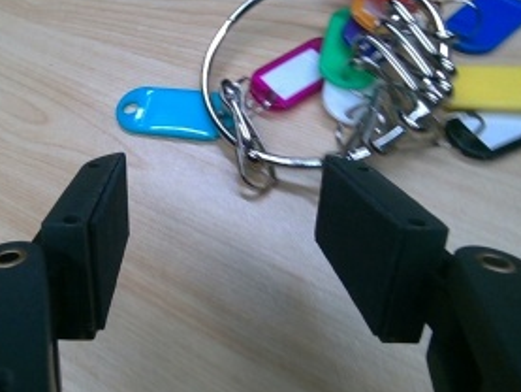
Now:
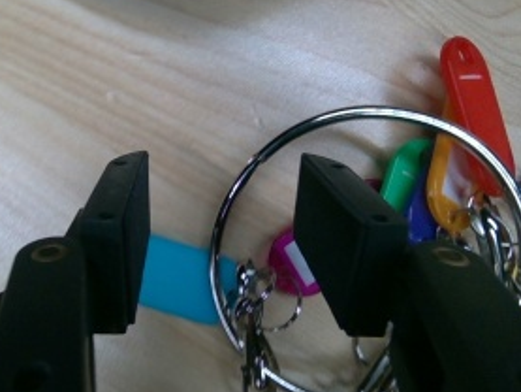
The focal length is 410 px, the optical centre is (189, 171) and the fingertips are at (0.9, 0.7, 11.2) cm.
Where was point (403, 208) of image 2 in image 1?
[343, 36]
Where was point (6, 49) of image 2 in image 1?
[68, 18]
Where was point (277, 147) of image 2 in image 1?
[245, 10]
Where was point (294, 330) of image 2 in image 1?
[281, 135]
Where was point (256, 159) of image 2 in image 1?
[229, 19]
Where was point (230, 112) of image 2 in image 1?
[212, 24]
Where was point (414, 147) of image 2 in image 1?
[343, 10]
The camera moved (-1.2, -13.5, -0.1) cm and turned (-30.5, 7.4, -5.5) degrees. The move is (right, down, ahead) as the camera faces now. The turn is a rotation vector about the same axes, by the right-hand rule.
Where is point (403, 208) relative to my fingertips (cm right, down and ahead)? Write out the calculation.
Match in image 1: (343, 36)
Lens distortion: small
Without the rotation = (343, 36) rotated by (30.5, -7.4, 5.5) degrees = (362, -254)
Parallax in y = -254 - 208 = -462 px
Pixels from centre = -254 - 171 = -425 px
Depth = (focal length * move down - pixels from centre * move ahead) / parallax = (410 * (-13.5) - (-425) * (-0.1)) / (-462) = (-5535 - 42.5) / (-462) = -5577.5 / (-462) = 12.1 cm
Right of the camera = (x - centre x) * depth / focal length = (403 - 189) * 12.1 / 410 = 6.3 cm
Down from the camera = (y - centre y) * depth / focal length = (208 - 171) * 12.1 / 410 = 1.1 cm
From the fingertips = (right, down, depth) - fingertips = (6.3, 1.1, 12.1) - (0.9, 0.7, 11.2) = (5.4, 0.4, 0.9) cm
Between the fingers? no
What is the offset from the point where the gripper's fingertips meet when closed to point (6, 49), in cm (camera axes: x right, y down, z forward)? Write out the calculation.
Match in image 1: (68, 18)
Lens distortion: small
Without the rotation = (68, 18) rotated by (30.5, -7.4, 5.5) degrees = (-36, -386)
Parallax in y = -386 - 49 = -435 px
Pixels from centre = -386 - 171 = -557 px
Depth = (focal length * move down - pixels from centre * move ahead) / parallax = (410 * (-13.5) - (-557) * (-0.1)) / (-435) = (-5535 - 55.7) / (-435) = -5590.7 / (-435) = 12.9 cm
Right of the camera = (x - centre x) * depth / focal length = (6 - 189) * 12.9 / 410 = -5.8 cm
Down from the camera = (y - centre y) * depth / focal length = (49 - 171) * 12.9 / 410 = -3.8 cm
From the fingertips = (right, down, depth) - fingertips = (-5.8, -3.8, 12.9) - (0.9, 0.7, 11.2) = (-6.7, -4.5, 1.7) cm
Between the fingers? no
